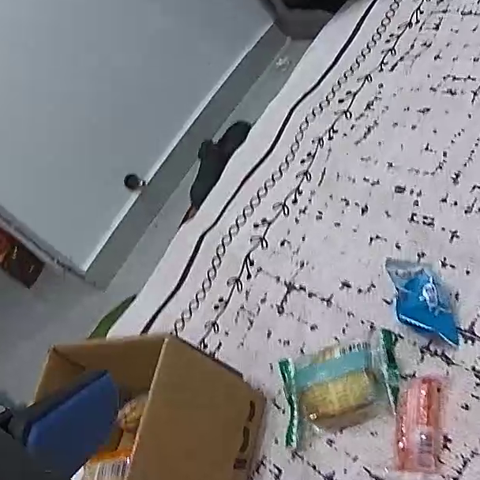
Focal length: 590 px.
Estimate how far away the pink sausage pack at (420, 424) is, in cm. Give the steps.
True span ≈ 2.7 cm
Edges: (395, 423), (444, 426)
Span in the image = sqrt((444 - 395)^2 + (426 - 423)^2) = 49 px
Depth = focal length * true span / span in the image = 590 * 2.7 / 49 = 32.5 cm
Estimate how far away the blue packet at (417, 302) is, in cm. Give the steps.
True span ≈ 3.6 cm
Edges: (393, 308), (451, 296)
Span in the image = sqrt((451 - 393)^2 + (308 - 296)^2) = 59 px
Depth = focal length * true span / span in the image = 590 * 3.6 / 59 = 36.0 cm
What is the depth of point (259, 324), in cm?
45.0
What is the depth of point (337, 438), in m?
0.350
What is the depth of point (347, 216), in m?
0.457
